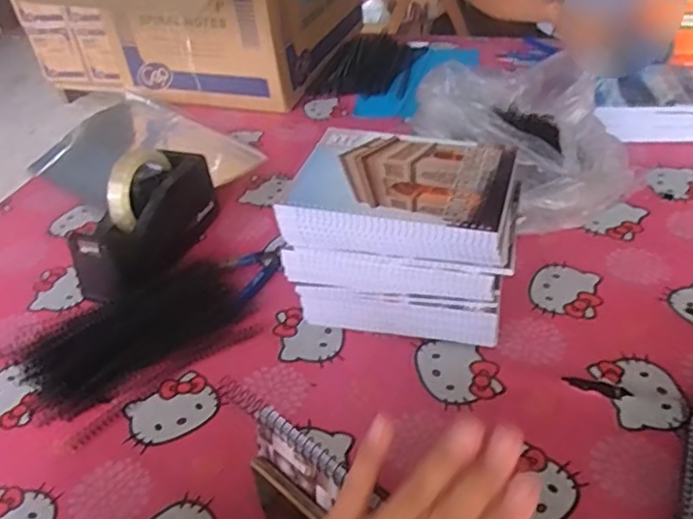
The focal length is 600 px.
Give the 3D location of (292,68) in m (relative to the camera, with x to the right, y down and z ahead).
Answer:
(-0.096, -0.339, 1.067)

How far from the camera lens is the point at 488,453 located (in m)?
0.28

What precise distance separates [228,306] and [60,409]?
0.19 meters

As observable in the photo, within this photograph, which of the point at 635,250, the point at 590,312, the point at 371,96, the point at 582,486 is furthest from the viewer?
the point at 371,96

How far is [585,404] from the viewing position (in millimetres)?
541

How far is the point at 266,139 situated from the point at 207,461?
613 millimetres

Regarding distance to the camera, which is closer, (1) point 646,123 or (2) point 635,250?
(2) point 635,250

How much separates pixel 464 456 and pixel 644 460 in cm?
29.5

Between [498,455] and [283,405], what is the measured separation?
0.33 meters

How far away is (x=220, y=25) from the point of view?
38.98 inches

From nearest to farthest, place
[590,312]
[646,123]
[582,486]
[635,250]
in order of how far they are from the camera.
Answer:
[582,486], [590,312], [635,250], [646,123]

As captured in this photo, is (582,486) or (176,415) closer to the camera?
(582,486)

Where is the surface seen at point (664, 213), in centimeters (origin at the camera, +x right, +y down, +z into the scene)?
(39.6, -5.7, 75.1)

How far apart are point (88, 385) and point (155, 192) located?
0.25 metres

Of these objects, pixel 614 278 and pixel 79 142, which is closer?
pixel 614 278

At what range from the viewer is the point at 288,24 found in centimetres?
104.4

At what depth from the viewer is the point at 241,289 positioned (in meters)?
0.69

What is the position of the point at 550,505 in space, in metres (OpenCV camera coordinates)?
(0.160, 0.194, 0.474)

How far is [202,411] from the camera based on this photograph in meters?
0.57

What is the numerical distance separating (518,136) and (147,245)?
444 millimetres

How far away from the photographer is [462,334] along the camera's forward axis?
600 mm

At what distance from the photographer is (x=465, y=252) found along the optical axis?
1.685 feet

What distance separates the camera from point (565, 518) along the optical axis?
46.5 cm
